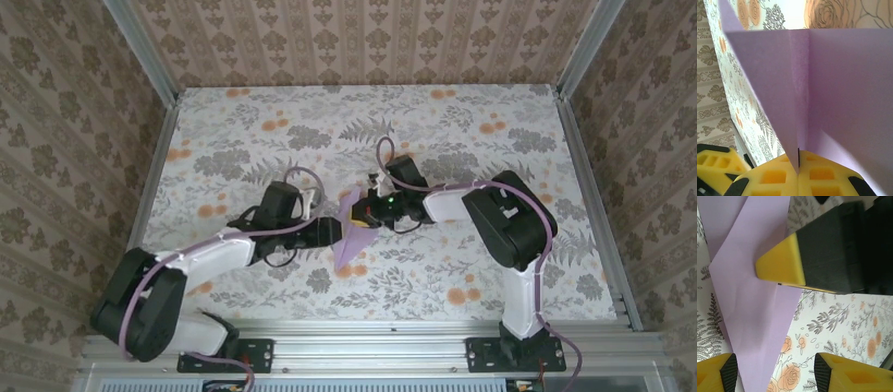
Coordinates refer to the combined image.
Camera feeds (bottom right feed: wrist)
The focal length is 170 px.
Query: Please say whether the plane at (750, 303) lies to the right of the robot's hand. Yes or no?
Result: No.
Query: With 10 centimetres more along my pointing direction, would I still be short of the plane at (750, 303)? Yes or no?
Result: No.
